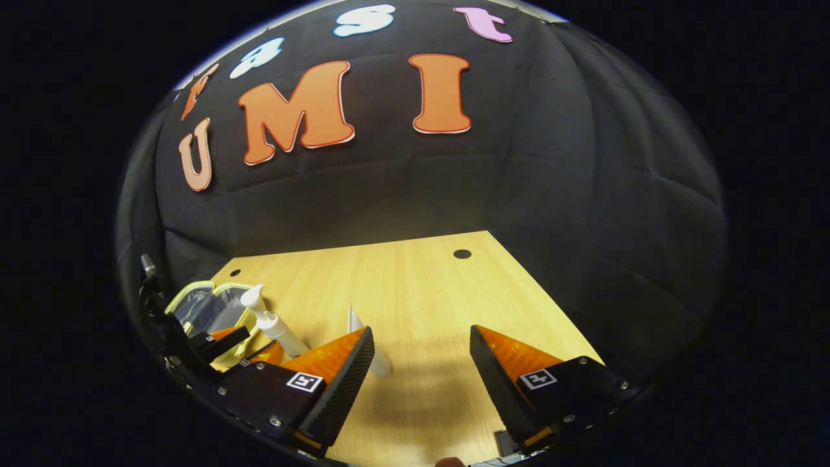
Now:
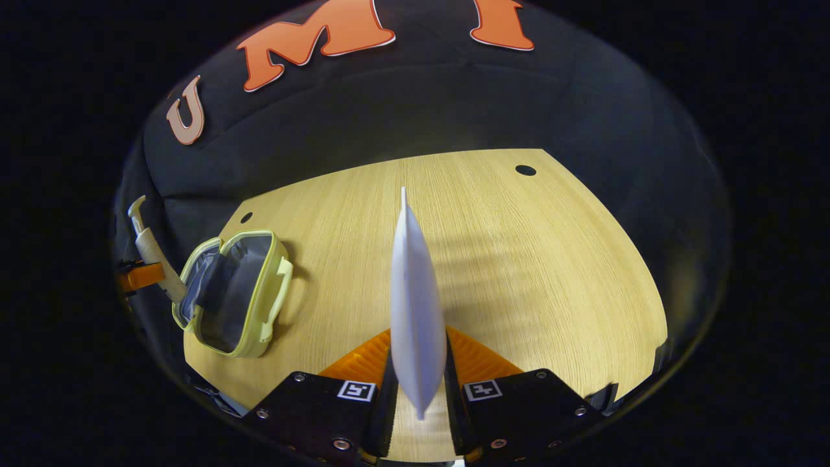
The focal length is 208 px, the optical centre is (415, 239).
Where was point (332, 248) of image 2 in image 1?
[296, 310]
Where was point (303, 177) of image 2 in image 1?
[285, 250]
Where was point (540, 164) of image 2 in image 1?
[478, 247]
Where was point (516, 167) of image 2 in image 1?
[454, 252]
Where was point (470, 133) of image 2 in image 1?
[418, 224]
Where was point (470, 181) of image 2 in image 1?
[411, 266]
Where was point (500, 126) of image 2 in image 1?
[444, 216]
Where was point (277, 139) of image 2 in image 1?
[268, 214]
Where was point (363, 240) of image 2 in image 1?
[320, 307]
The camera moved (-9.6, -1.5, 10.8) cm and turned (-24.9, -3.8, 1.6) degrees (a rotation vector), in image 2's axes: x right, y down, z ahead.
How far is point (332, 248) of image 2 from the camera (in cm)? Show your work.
Match in image 1: (296, 310)
Lens distortion: too large to triangulate
Depth by eye ~ 37.5 cm
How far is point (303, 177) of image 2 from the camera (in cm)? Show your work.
Match in image 1: (285, 250)
Lens distortion: too large to triangulate
Depth by eye ~ 54.6 cm
